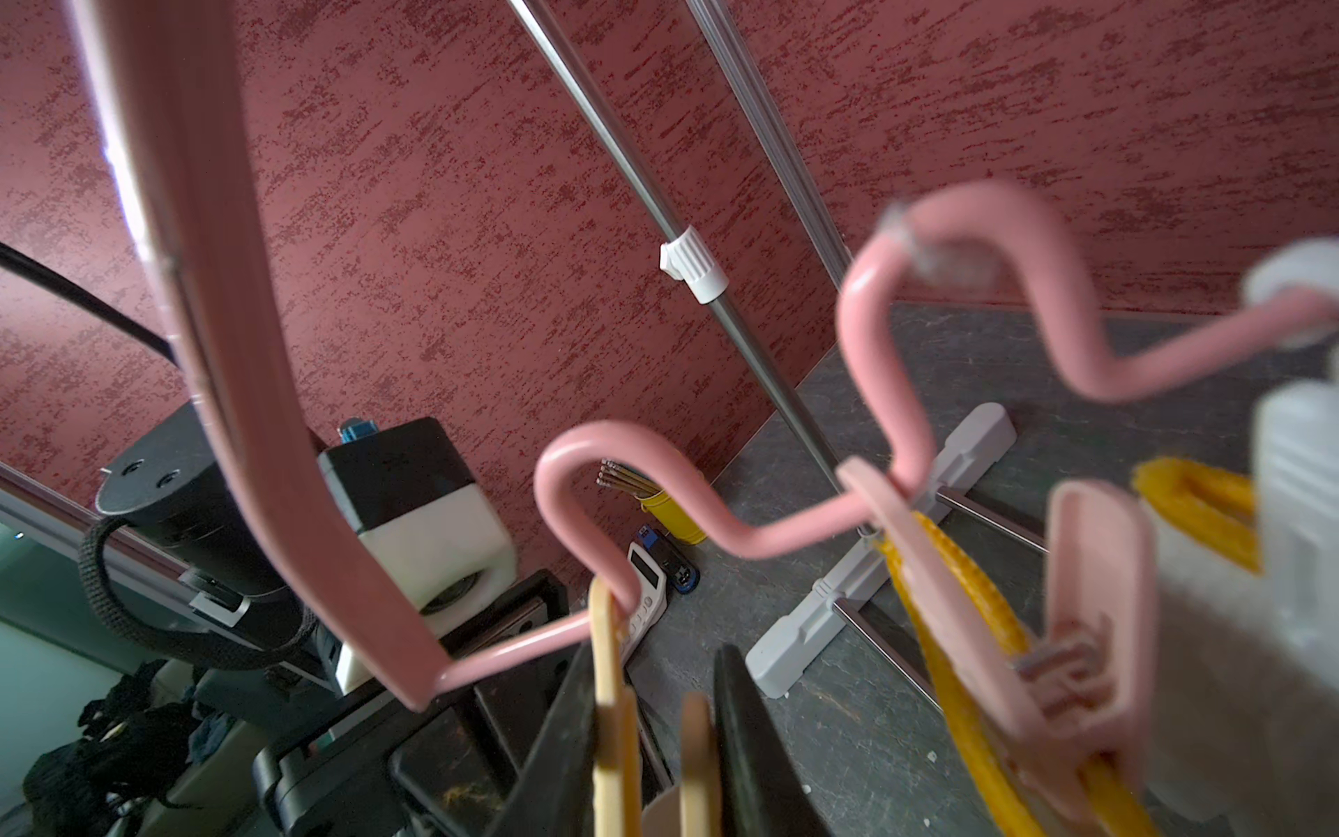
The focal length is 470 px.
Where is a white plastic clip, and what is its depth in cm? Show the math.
Location: (685, 257)
Endpoints: (673, 240), (711, 300)
Size in the image = √((711 - 673)² + (300 - 240)²) = 71 px
True size ≈ 5.1 cm
Distance = focal length · true size / size in the image = 470 · 5.1 / 71 = 33.8 cm
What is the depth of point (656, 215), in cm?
33.4
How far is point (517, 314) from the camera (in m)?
0.698
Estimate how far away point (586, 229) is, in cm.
71.2
